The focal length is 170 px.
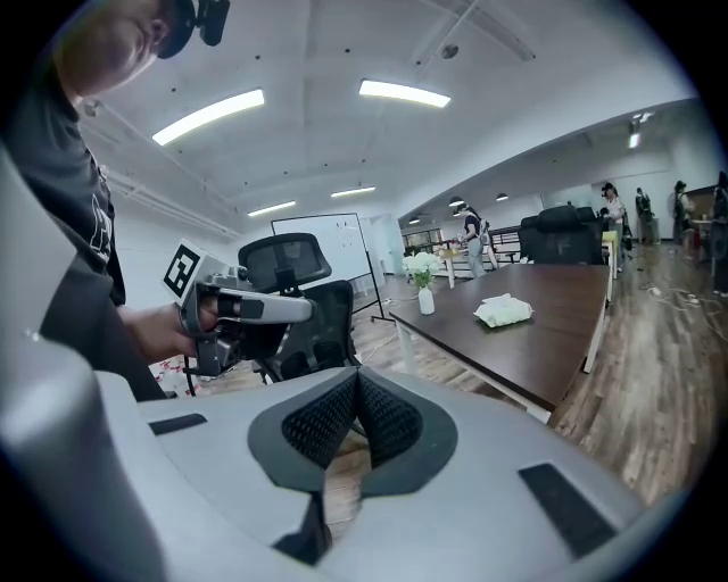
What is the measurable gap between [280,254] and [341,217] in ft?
6.122

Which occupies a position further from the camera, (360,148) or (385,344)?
(360,148)

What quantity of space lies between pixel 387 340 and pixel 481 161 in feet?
11.663

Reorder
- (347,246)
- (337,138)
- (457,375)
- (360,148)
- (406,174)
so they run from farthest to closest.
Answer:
(406,174) → (360,148) → (337,138) → (347,246) → (457,375)

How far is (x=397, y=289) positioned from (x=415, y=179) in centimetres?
321.5

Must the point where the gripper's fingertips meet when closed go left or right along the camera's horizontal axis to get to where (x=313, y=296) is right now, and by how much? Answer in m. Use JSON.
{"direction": "left", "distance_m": 0.188}

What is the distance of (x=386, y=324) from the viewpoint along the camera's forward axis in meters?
2.625

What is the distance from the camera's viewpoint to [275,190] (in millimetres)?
4277

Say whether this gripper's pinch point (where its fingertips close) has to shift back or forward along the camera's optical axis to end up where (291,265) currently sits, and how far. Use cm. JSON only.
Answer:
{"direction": "forward", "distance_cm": 47.4}

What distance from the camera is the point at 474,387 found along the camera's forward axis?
1029 mm

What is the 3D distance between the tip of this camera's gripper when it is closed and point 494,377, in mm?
428

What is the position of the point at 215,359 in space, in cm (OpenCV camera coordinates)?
(-16.9, 8.7, 15.3)

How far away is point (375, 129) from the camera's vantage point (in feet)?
9.712

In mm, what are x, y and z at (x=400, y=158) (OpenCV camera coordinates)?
(1153, -3752, 4372)

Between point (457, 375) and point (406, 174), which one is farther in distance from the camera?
point (406, 174)

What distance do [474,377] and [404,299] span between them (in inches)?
99.91

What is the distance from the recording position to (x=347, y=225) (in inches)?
90.36

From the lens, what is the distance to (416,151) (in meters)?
3.856

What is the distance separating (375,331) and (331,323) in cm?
182.7

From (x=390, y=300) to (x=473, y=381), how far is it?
270.9 cm

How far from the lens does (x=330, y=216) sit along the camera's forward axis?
213.7 cm

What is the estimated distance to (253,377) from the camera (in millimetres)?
1830

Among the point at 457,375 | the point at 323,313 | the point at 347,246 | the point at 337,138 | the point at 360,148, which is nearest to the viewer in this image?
the point at 323,313

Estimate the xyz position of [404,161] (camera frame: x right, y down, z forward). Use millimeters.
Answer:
(1287, -3746, 4511)

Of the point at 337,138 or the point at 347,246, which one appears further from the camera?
the point at 337,138

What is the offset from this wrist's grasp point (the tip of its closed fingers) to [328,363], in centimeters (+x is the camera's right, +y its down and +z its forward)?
(-15.0, 31.1, 63.7)

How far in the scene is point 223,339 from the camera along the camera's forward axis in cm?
16.6
